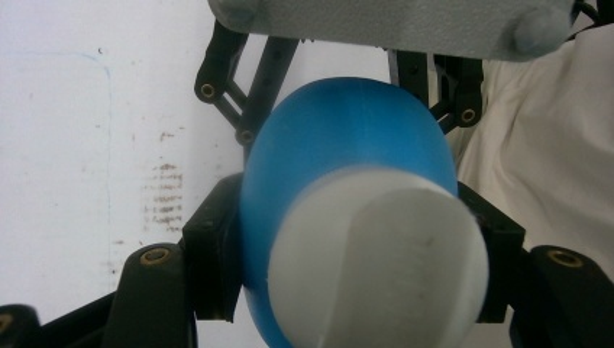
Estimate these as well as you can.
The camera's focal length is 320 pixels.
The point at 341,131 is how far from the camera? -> roughly 2.8 in
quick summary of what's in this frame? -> A black-jawed gripper holds a rounded blue object with a whitish end, above a white surface with dark marks and some cream fabric on the right.
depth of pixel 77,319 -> roughly 2.5 in
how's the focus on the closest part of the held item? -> A bit soft
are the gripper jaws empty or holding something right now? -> They're holding something.
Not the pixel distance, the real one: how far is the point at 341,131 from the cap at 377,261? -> roughly 1.2 in
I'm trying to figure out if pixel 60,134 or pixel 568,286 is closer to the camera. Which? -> pixel 568,286
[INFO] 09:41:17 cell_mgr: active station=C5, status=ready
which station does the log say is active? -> The active station is C5.
